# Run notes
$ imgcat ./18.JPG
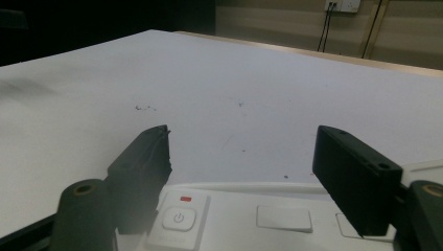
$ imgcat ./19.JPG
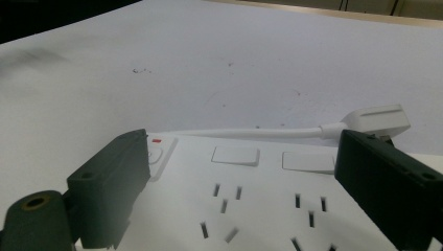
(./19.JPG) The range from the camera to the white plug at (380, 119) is 144 mm.
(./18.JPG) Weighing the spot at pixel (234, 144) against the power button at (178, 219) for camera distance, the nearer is the power button at (178, 219).
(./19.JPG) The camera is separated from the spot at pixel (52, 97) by 279 mm.
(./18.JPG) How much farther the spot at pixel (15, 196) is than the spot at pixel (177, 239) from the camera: 63 mm.
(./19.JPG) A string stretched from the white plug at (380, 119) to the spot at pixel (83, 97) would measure 301 mm.
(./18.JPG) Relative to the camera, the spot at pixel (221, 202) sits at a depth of 137 mm.
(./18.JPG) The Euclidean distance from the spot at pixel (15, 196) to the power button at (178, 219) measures 150 mm.
